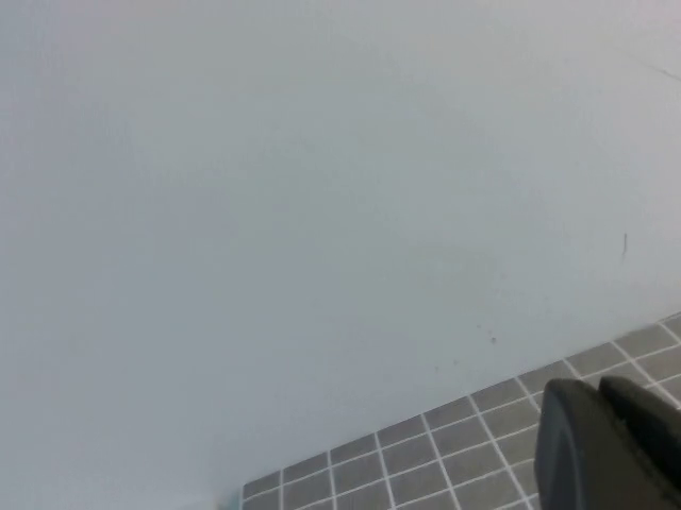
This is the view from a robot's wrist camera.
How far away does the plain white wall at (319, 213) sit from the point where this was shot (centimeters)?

56.5 cm.

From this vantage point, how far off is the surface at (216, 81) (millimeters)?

508 mm.

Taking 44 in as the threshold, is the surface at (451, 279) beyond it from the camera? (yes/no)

No.

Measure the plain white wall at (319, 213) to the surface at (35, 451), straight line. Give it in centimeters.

35.4 cm.

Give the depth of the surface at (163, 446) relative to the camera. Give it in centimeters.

63.4 cm.

